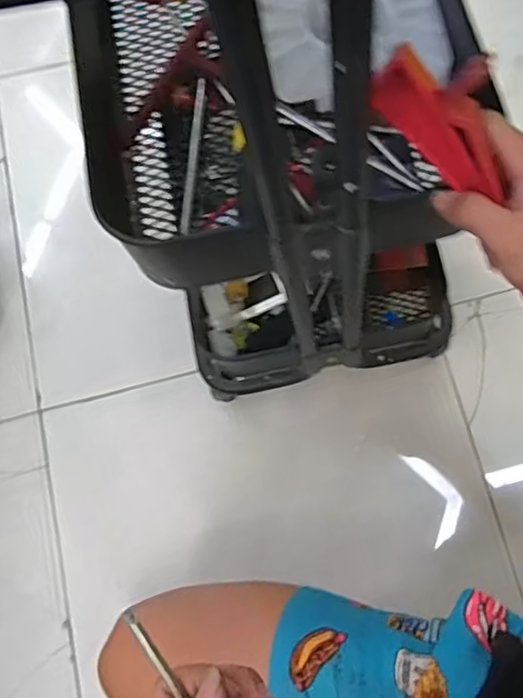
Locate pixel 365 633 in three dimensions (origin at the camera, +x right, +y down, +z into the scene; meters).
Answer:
(0.097, 0.261, 0.535)

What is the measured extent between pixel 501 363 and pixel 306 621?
1.594 ft

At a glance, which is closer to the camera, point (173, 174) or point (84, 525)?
point (173, 174)

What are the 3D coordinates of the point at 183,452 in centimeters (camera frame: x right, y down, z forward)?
(-10.5, 15.2, 89.2)

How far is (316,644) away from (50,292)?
27.81 inches

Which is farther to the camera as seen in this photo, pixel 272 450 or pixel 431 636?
pixel 272 450

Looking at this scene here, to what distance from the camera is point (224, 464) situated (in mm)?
878

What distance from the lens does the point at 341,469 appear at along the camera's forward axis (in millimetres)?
861

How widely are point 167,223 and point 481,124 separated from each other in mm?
277

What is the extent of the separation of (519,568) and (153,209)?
26.22 inches

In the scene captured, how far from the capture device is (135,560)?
882mm

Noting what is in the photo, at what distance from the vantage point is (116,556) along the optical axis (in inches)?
34.86

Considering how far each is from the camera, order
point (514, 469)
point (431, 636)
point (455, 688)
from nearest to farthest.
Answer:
1. point (455, 688)
2. point (431, 636)
3. point (514, 469)

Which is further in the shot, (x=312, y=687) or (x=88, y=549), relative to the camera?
(x=88, y=549)

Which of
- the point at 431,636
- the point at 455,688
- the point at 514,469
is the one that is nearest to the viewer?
the point at 455,688

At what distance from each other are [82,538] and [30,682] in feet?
0.61

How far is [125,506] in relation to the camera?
89.6cm

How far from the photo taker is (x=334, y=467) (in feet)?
2.83

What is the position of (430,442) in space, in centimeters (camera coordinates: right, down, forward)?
(25.4, 14.1, 86.1)

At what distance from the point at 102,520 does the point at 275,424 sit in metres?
0.28

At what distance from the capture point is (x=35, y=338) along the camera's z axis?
39.03 inches

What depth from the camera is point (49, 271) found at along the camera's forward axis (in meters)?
1.03

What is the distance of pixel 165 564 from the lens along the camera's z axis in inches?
34.47
